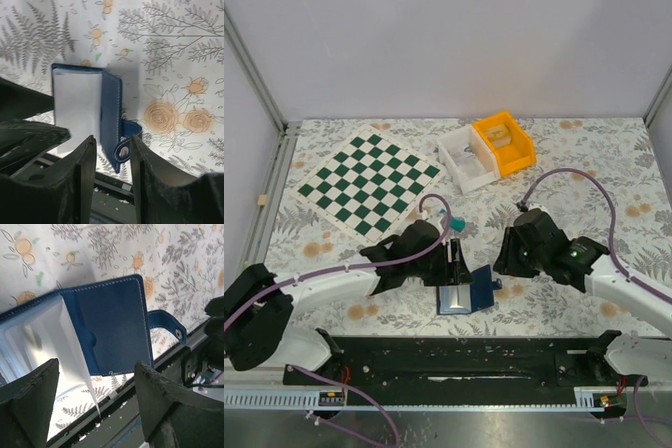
To be in line with the stacked cards at x=25, y=343, the fingertips should slide 2.3 in left.
The approach-axis offset between the TCP and the stacked cards at x=25, y=343 is 0.9 in.
